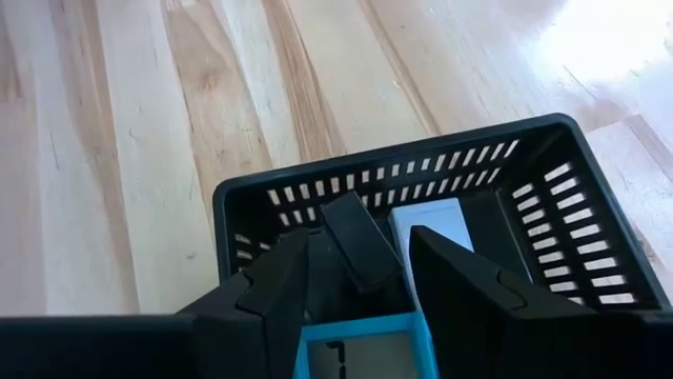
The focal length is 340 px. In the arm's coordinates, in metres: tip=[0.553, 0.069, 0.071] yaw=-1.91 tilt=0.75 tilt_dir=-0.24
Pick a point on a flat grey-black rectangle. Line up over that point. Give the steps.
Flat grey-black rectangle: at (359, 244)
Where the gripper would land: (368, 255)
Error right in the image ~ -0.004 m
Error up in the image ~ 0.004 m
Image right, in the arm's axes = (cos(yaw), sin(yaw)) = (cos(-1.91), sin(-1.91)) = (-0.333, -0.943)
Image up, in the arm's axes = (-sin(yaw), cos(yaw)) = (0.943, -0.333)
Move = error right * image right + error up * image up = -0.004 * (-0.333, -0.943) + 0.004 * (0.943, -0.333) = (0.005, 0.002) m
New position = tip + move = (0.553, 0.069) + (0.005, 0.002) = (0.558, 0.071) m
Length of the move = sqrt(0.005**2 + 0.002**2) = 0.005 m
Already lined up (within 0.02 m)? 0.005 < 0.02, so yes
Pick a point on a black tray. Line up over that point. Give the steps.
Black tray: at (547, 200)
Where the gripper would land: (368, 255)
Error right in the image ~ 0.084 m
Error up in the image ~ 0.032 m
Image right, in the arm's axes = (cos(yaw), sin(yaw)) = (cos(-1.91), sin(-1.91)) = (-0.333, -0.943)
Image up, in the arm's axes = (-sin(yaw), cos(yaw)) = (0.943, -0.333)
Move = error right * image right + error up * image up = 0.084 * (-0.333, -0.943) + 0.032 * (0.943, -0.333) = (0.002, -0.090) m
New position = tip + move = (0.553, 0.069) + (0.002, -0.090) = (0.555, -0.021) m
Length of the move = sqrt(0.002**2 + (-0.090)**2) = 0.090 m
Already lined up (within 0.02 m)? 0.090 >= 0.02, so no
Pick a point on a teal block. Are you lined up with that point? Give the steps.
Teal block: at (362, 345)
Where the gripper would land: (368, 255)
Error right in the image ~ -0.004 m
Error up in the image ~ -0.030 m
Image right, in the arm's axes = (cos(yaw), sin(yaw)) = (cos(-1.91), sin(-1.91)) = (-0.333, -0.943)
Image up, in the arm's axes = (-sin(yaw), cos(yaw)) = (0.943, -0.333)
Move = error right * image right + error up * image up = -0.004 * (-0.333, -0.943) + (-0.030) * (0.943, -0.333) = (-0.027, 0.014) m
New position = tip + move = (0.553, 0.069) + (-0.027, 0.014) = (0.526, 0.083) m
Length of the move = sqrt((-0.027)**2 + 0.014**2) = 0.030 m
Lined up (within 0.02 m)? 0.030 >= 0.02, so no
